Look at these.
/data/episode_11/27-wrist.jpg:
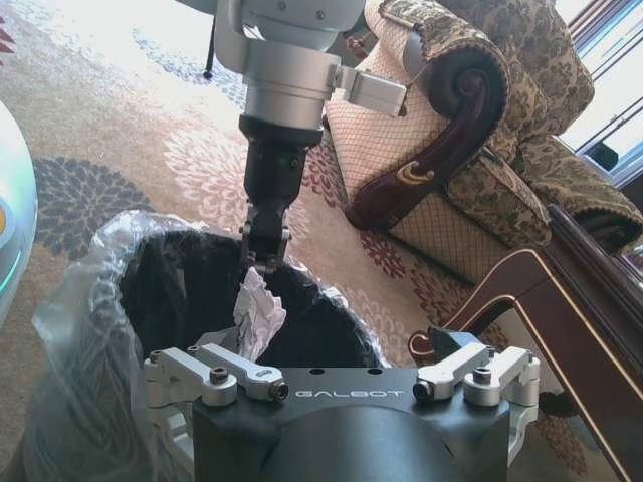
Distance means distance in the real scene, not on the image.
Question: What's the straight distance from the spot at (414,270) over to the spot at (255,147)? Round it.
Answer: ~50 inches

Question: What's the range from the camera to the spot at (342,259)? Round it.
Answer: The depth is 46 inches.

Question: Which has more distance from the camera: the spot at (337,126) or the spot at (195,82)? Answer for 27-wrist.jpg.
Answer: The spot at (337,126) is farther.

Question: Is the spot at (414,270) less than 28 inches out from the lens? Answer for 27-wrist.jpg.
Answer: No

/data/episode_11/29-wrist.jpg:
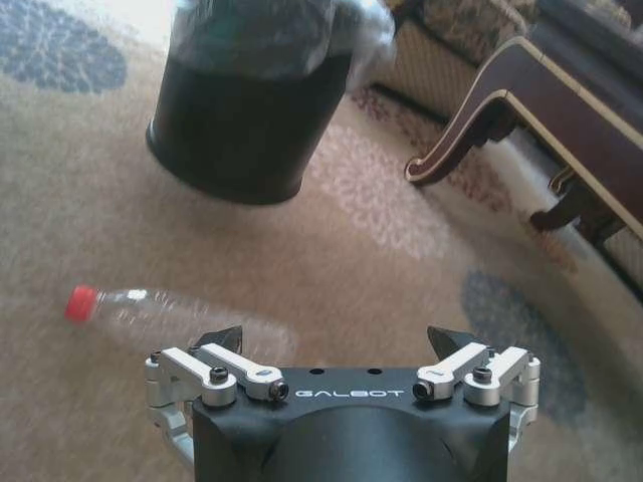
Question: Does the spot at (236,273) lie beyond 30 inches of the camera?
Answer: No

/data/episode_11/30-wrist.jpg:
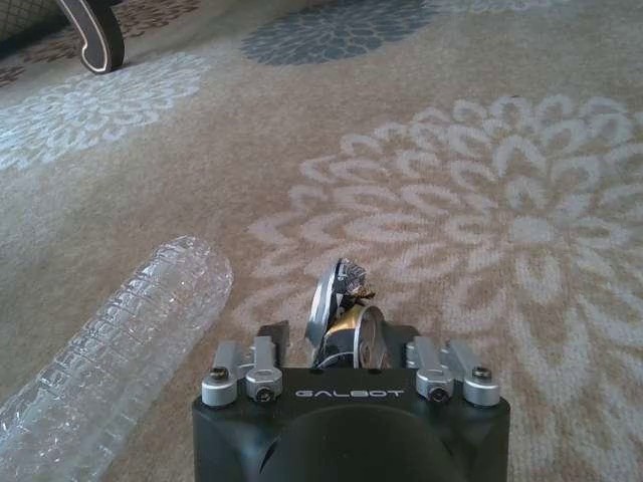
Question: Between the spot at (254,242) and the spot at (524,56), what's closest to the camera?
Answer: Pretty sure it's the spot at (254,242).

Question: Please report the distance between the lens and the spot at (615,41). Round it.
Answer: The depth is 19 inches.

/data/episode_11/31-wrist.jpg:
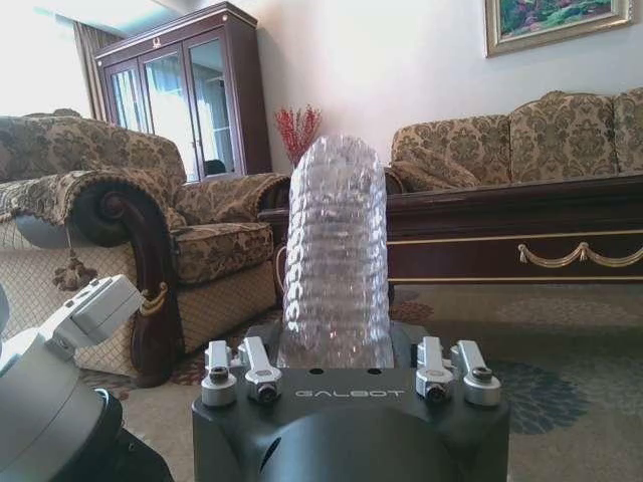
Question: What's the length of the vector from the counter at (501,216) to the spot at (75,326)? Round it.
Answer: Roughly 32 inches in a straight line.

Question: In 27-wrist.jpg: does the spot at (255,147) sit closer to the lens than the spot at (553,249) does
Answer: Yes

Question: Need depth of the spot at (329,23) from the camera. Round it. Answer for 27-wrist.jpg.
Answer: 10 inches from the camera.

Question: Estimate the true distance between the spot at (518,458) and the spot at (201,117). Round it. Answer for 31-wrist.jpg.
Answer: Estimated: 128 inches.

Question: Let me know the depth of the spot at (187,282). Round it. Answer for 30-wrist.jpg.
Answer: Looks like 10 inches.

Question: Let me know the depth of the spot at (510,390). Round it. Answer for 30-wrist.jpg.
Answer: Close to 9 inches.

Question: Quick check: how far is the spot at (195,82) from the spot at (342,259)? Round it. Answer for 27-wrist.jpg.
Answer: Roughly 31 inches in a straight line.

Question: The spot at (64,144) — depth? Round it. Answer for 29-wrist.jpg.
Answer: About 20 inches from the camera.

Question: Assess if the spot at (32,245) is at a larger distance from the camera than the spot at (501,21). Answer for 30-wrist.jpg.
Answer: No

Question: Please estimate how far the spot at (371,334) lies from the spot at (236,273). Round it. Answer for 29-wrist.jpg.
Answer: Estimated: 9 inches.

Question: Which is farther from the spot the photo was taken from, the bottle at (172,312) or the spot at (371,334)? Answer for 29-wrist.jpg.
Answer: the spot at (371,334)

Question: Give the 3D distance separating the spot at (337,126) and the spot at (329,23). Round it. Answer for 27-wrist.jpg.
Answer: Approximately 58 inches.

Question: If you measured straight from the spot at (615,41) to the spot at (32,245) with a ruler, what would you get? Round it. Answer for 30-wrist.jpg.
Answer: roughly 28 inches

